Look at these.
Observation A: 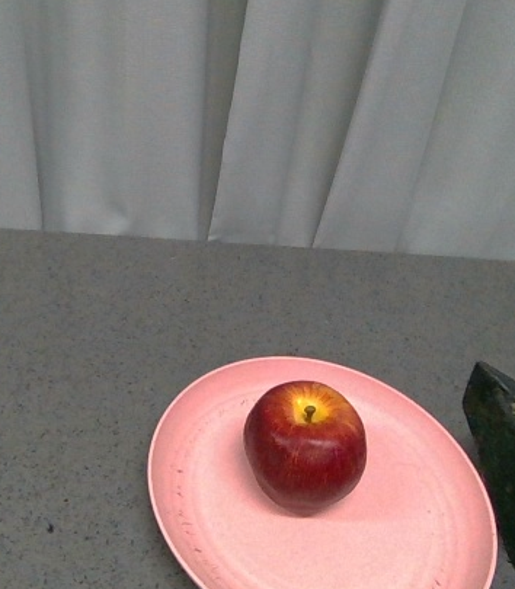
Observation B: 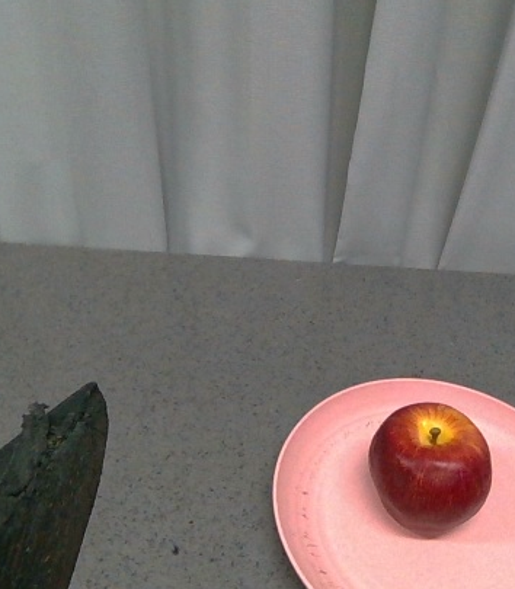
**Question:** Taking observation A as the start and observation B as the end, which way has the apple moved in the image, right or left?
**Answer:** right

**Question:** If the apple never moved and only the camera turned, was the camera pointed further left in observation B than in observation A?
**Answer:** yes

